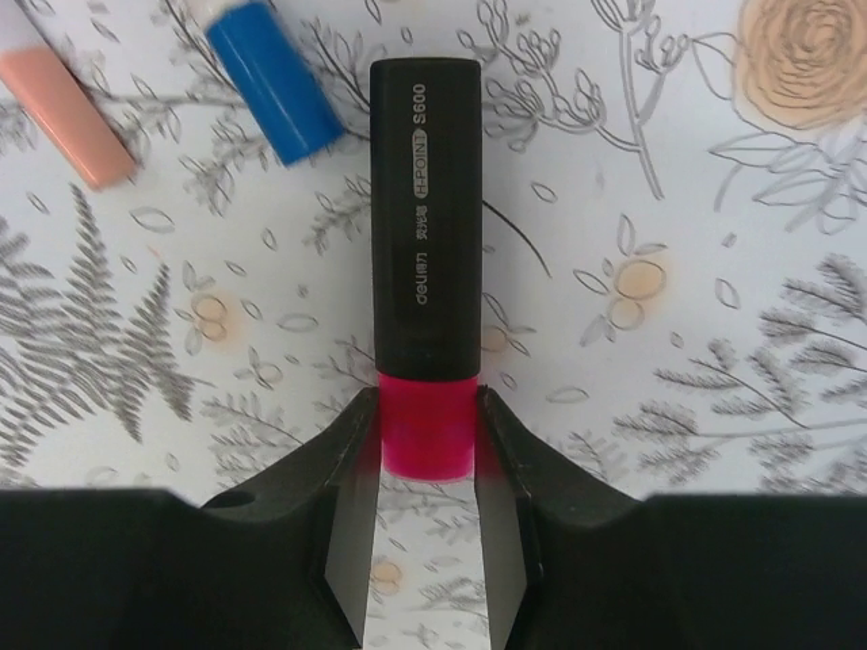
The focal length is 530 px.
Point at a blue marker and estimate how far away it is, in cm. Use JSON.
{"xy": [295, 118], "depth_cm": 11.3}
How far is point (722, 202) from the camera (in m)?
0.132
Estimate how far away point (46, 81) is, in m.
0.116
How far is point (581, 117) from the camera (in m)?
0.124
